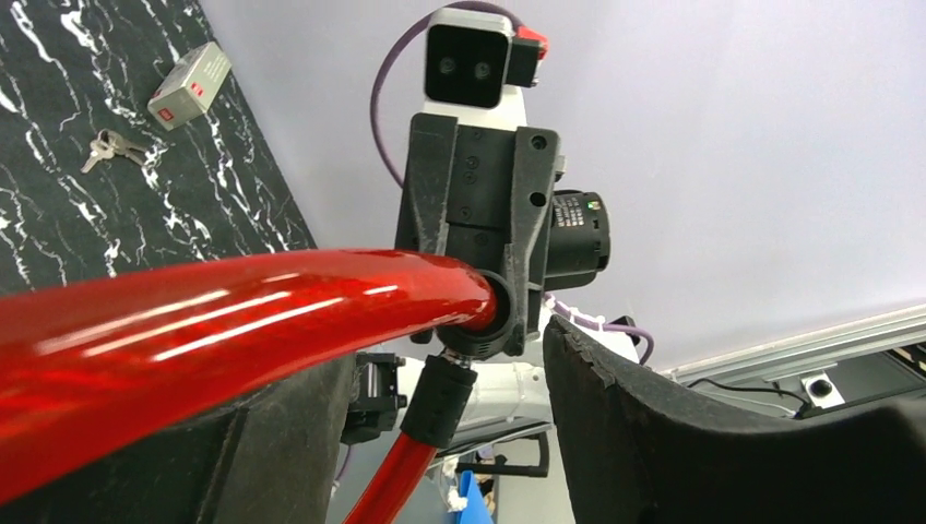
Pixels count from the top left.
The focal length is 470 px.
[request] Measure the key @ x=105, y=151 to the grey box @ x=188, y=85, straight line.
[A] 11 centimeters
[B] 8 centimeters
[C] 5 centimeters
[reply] [A]
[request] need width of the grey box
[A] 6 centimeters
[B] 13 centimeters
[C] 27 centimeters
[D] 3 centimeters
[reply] [A]
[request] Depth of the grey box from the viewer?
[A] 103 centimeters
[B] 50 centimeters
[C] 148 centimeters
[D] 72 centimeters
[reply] [B]
